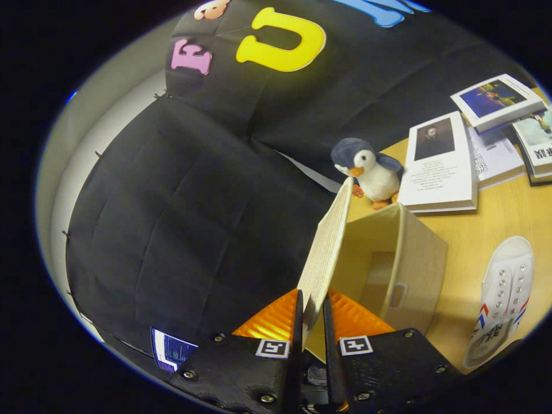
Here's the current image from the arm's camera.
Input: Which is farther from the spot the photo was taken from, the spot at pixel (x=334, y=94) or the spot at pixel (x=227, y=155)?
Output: spot at pixel (x=227, y=155)
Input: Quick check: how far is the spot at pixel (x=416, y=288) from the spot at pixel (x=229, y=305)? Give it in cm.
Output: 93.5
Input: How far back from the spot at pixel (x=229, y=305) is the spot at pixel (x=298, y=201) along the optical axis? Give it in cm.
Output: 24.4
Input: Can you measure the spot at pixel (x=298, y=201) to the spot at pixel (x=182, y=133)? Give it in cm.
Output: 87.9
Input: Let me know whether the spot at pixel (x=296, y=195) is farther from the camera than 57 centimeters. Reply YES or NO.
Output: YES
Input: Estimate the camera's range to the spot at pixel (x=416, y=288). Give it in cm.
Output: 16.7
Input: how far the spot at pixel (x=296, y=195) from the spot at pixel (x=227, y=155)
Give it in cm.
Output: 48.7
